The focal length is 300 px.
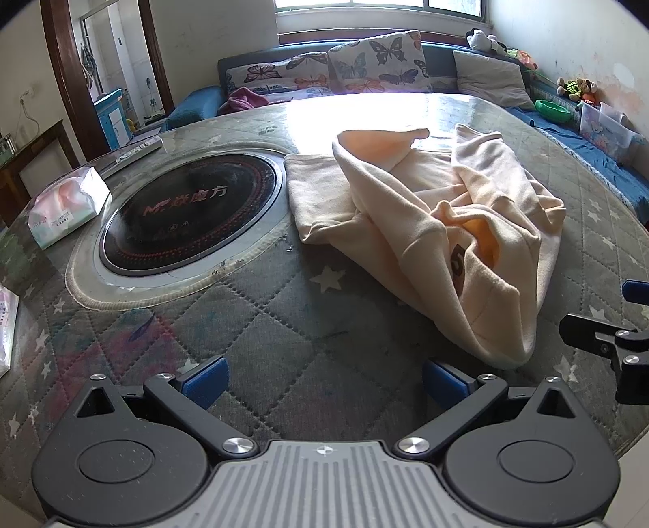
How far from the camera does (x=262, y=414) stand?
14.9cm

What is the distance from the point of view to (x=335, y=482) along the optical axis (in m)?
0.053

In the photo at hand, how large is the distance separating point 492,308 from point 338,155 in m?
0.165

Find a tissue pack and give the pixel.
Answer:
(67, 205)

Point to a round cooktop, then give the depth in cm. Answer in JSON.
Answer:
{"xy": [190, 213], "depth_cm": 29.0}

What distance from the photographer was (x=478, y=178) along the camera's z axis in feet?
0.698

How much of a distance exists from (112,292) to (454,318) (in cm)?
26.7

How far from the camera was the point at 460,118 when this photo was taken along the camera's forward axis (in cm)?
43.4

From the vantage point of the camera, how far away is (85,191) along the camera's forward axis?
290mm

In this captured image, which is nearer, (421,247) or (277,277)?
(421,247)

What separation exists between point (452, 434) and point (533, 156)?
1.496 feet

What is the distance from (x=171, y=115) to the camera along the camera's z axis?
1.042 metres

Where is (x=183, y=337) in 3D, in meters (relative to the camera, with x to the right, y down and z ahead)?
(-0.094, 0.035, 0.185)

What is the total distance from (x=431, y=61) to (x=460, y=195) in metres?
1.977

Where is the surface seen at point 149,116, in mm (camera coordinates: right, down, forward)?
(-2298, -2207, 3041)

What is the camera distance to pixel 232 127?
0.457m

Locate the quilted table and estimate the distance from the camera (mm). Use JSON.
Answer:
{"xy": [284, 366], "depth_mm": 168}

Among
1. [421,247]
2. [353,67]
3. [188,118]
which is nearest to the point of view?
[421,247]

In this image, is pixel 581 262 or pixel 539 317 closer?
pixel 539 317

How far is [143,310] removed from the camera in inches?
8.04
